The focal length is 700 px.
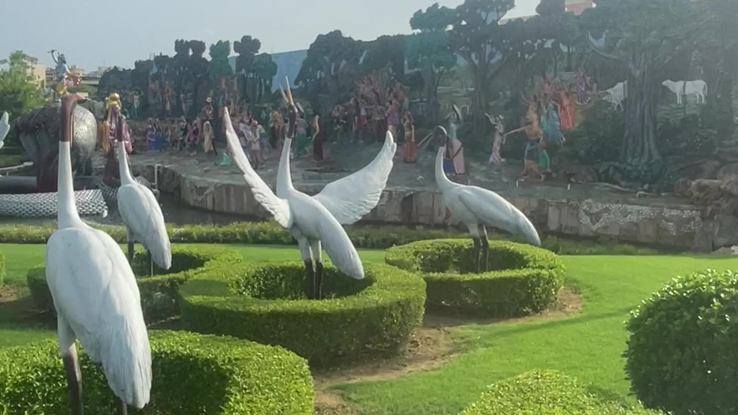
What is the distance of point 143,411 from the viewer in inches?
184

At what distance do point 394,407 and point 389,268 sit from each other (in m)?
2.83

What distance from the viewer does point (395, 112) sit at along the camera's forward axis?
81.7 ft

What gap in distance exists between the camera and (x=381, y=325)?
628 centimetres

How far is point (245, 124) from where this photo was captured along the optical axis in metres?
28.1

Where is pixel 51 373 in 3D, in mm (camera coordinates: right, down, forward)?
(-2030, 1062, 4477)

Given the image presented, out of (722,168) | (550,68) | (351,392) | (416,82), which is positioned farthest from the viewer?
(416,82)

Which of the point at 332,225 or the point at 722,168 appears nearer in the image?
the point at 332,225

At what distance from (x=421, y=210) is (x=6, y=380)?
15019mm

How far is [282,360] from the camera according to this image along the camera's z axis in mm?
4609

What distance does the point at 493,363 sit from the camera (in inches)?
237

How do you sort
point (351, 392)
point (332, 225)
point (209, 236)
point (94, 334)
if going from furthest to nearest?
1. point (209, 236)
2. point (332, 225)
3. point (351, 392)
4. point (94, 334)

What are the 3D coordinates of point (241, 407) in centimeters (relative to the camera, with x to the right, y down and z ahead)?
(-76, 118, 416)

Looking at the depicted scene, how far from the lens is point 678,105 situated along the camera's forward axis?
1886 cm

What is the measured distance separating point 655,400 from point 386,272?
145 inches

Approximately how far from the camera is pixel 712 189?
1552cm

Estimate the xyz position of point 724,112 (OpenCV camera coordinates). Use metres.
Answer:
(9.23, -2.46, 18.20)

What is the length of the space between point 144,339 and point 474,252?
609cm

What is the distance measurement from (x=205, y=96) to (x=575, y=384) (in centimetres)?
3134

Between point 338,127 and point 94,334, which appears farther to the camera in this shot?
point 338,127

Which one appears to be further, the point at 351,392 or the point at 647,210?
the point at 647,210

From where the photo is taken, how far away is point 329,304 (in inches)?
242

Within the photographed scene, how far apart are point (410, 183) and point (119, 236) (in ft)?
32.8
